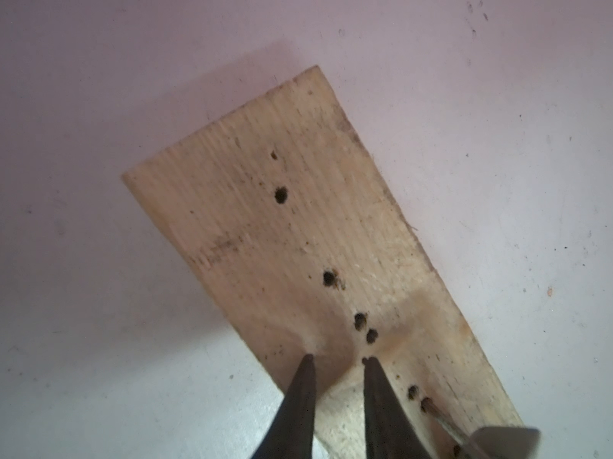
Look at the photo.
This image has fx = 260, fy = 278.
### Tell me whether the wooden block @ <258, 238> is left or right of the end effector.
left

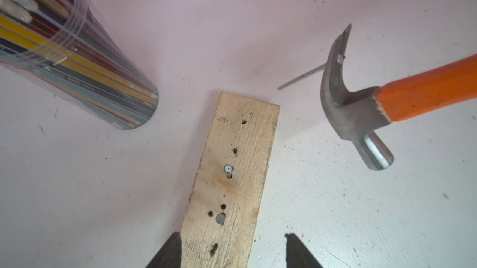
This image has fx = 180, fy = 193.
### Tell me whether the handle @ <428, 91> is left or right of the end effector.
right

